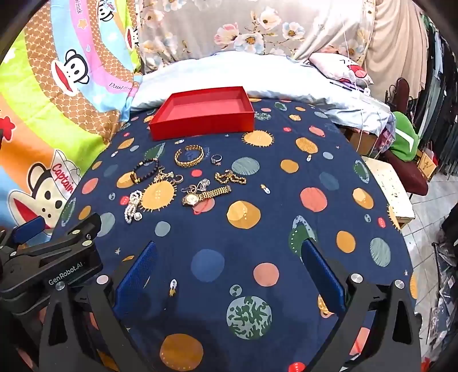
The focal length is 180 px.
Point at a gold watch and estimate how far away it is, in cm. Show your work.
Location: (191, 199)
Edges: (182, 201), (230, 191)
Apparent size = √((230 - 182)² + (201 - 191)²) = 49 px
Real size ≈ 7.6 cm
Distance from the camera = focal length × real size / apparent size = 180 × 7.6 / 49 = 27.9 cm
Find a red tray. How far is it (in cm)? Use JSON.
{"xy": [231, 119], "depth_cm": 36.4}
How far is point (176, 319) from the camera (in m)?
0.156
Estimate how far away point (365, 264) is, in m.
0.179
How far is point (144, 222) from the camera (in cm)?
24.4
